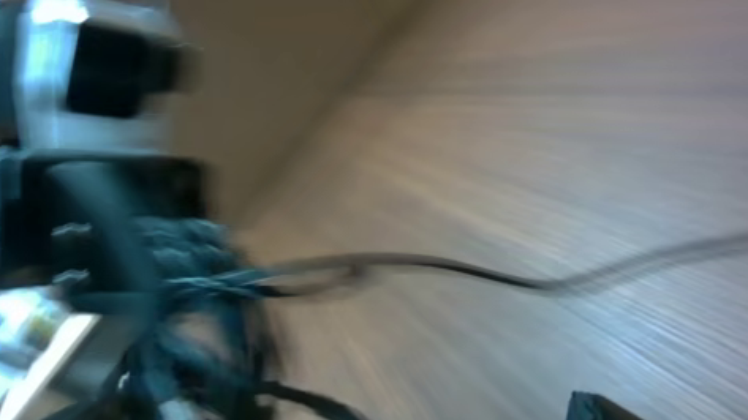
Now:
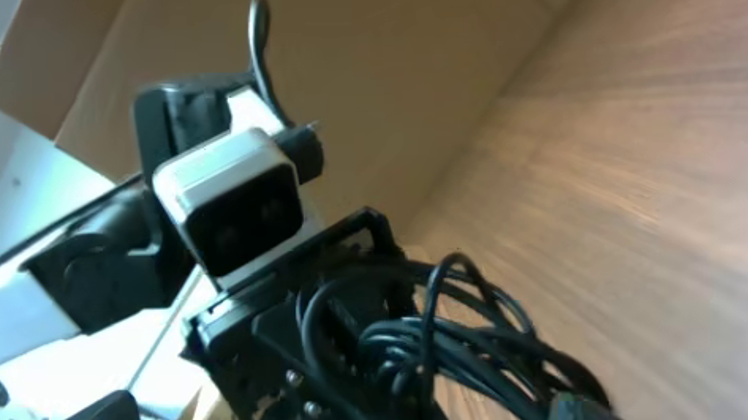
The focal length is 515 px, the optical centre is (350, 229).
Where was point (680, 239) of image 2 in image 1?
[464, 219]
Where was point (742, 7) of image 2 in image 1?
[524, 34]
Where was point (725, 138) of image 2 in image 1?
[502, 138]
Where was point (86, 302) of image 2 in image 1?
moved
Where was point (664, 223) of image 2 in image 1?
[454, 206]
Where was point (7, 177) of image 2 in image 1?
out of view
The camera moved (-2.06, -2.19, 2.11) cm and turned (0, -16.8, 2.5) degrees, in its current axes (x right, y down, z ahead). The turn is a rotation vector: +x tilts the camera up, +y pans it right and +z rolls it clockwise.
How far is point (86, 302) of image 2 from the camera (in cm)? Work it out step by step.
Match in image 1: it moved, so can't triangulate
Estimated depth ≈ 28.9 cm
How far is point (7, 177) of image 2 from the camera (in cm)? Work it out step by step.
Match in image 1: out of view, so can't triangulate
Estimated depth ≈ 217.9 cm
